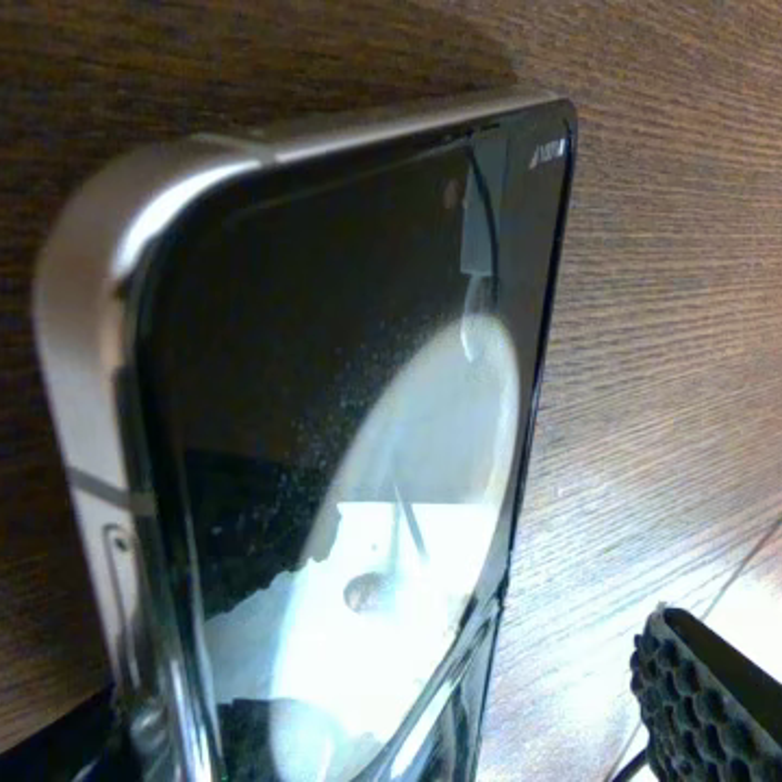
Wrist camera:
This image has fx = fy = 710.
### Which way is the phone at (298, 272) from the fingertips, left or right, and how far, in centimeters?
left by 1.4 cm

